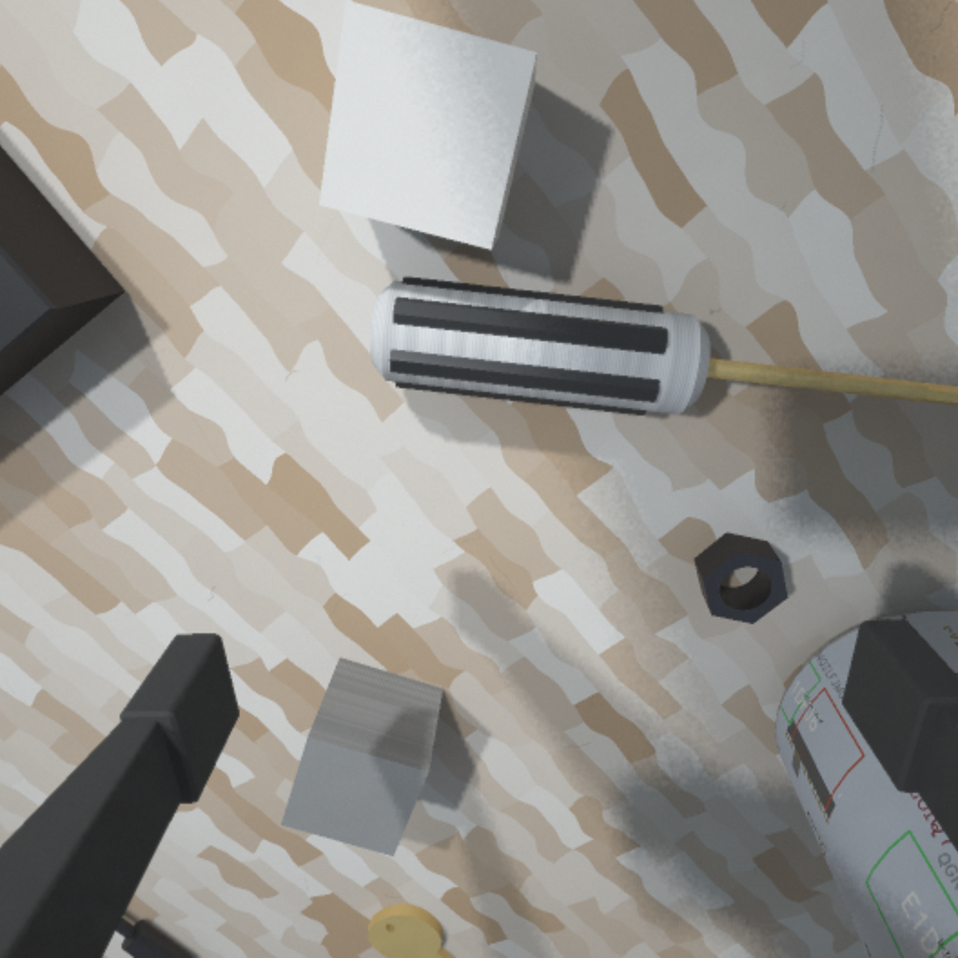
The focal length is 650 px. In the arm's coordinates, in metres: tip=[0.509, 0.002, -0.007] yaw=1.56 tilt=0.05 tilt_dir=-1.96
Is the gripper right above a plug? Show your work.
Plug: at (147, 942)
Where the gripper would land: (534, 483)
Gap right in the picture ~ -0.141 m
Gap up in the picture ~ -0.179 m
Picture right, in the arm's axes = (cos(yaw), sin(yaw)) = (cos(1.56), sin(1.56)) = (0.011, 1.000)
Picture up, in the arm's axes = (-sin(yaw), cos(yaw)) = (-1.000, 0.011)
Move = gap right * picture right + gap up * picture up = -0.141 * (0.011, 1.000) + (-0.179) * (-1.000, 0.011) = (0.177, -0.143) m
New position = tip + move = (0.509, 0.002) + (0.177, -0.143) = (0.686, -0.141) m
Distance to move = sqrt(0.177**2 + (-0.143)**2) = 0.228 m
Lined up (within 0.02 m)? 0.228 >= 0.02, so no
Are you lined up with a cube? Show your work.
Cube: at (425, 126)
Where the gripper would land: (534, 483)
Gap right in the picture ~ -0.018 m
Gap up in the picture ~ 0.081 m
Picture right, in the arm's axes = (cos(yaw), sin(yaw)) = (cos(1.56), sin(1.56)) = (0.011, 1.000)
Picture up, in the arm's axes = (-sin(yaw), cos(yaw)) = (-1.000, 0.011)
Move = gap right * picture right + gap up * picture up = -0.018 * (0.011, 1.000) + 0.081 * (-1.000, 0.011) = (-0.081, -0.017) m
New position = tip + move = (0.509, 0.002) + (-0.081, -0.017) = (0.428, -0.015) m
Distance to move = sqrt((-0.081)**2 + (-0.017)**2) = 0.083 m
Lined up (within 0.02 m)? 0.083 >= 0.02, so no
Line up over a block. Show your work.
Block: at (365, 757)
Where the gripper would land: (534, 483)
Gap right in the picture ~ -0.043 m
Gap up in the picture ~ -0.061 m
Picture right, in the arm's axes = (cos(yaw), sin(yaw)) = (cos(1.56), sin(1.56)) = (0.011, 1.000)
Picture up, in the arm's axes = (-sin(yaw), cos(yaw)) = (-1.000, 0.011)
Move = gap right * picture right + gap up * picture up = -0.043 * (0.011, 1.000) + (-0.061) * (-1.000, 0.011) = (0.061, -0.044) m
New position = tip + move = (0.509, 0.002) + (0.061, -0.044) = (0.570, -0.042) m
Distance to move = sqrt(0.061**2 + (-0.044)**2) = 0.075 m
Lined up before moving (within 0.02 m)? 0.075 >= 0.02, so no
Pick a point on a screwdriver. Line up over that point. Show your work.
Screwdriver: at (576, 351)
Where the gripper would land: (534, 483)
Gap right in the picture ~ 0.008 m
Gap up in the picture ~ 0.040 m
Picture right, in the arm's axes = (cos(yaw), sin(yaw)) = (cos(1.56), sin(1.56)) = (0.011, 1.000)
Picture up, in the arm's axes = (-sin(yaw), cos(yaw)) = (-1.000, 0.011)
Move = gap right * picture right + gap up * picture up = 0.008 * (0.011, 1.000) + 0.040 * (-1.000, 0.011) = (-0.040, 0.008) m
New position = tip + move = (0.509, 0.002) + (-0.040, 0.008) = (0.469, 0.010) m
Distance to move = sqrt((-0.040)**2 + 0.008**2) = 0.041 m
Lined up before moving (within 0.02 m)? 0.041 >= 0.02, so no
